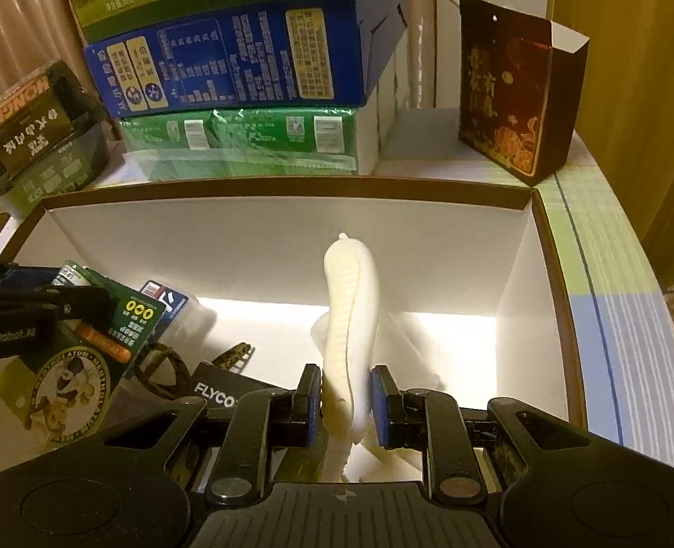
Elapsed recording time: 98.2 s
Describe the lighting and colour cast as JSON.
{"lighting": "indoor, bright patches inside the white box", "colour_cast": "warm, yellowish"}
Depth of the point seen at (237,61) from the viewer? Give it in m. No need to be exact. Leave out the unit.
0.26
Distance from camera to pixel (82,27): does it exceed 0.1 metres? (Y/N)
Y
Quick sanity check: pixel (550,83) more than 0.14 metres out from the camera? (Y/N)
Y
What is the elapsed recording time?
98.2 s
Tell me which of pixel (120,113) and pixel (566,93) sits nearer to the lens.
pixel (566,93)
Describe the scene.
A black gripper holds a long, cream-coloured object over an open white box with a brown rim. Inside the box are assorted items, including a green package and a black box marked FLYCO. Behind it are a blue box on top of green packs, and a dark red carton on a striped tablecloth.
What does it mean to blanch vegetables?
Boil briefly, then cool in ice water
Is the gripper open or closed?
Closed around a cream-coloured object
